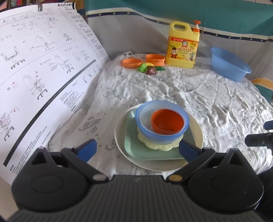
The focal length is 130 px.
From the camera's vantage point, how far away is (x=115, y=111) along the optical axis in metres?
0.339

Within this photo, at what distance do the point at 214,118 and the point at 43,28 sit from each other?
67.7 cm

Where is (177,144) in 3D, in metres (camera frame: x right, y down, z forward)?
(0.082, 0.066, 0.241)

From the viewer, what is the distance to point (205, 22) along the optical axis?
1.723 feet

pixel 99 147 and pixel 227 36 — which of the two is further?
pixel 227 36

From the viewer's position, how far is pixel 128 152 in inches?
8.99

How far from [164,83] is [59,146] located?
1.270 feet

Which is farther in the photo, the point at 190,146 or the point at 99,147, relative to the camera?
the point at 99,147

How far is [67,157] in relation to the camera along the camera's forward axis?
0.077 m

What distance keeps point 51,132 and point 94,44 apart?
0.539 metres

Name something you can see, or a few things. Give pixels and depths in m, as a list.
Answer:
- orange bowl [168,121]: 0.263 m
- large instruction sheet [40,71]: 0.287 m
- blue bowl [153,134]: 0.212 m
- yellow detergent jug [183,44]: 0.517 m
- cream round plate [196,129]: 0.263 m
- pale yellow scalloped dish [158,147]: 0.234 m

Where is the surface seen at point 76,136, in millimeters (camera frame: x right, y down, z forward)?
(-141, 60, 276)

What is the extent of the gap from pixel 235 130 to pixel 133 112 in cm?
29.8

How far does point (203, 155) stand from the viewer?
8.4 centimetres

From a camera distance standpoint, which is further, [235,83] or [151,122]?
[235,83]

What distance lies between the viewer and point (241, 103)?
385 millimetres

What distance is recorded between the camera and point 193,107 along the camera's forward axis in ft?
1.161

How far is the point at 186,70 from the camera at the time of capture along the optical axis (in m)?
0.552
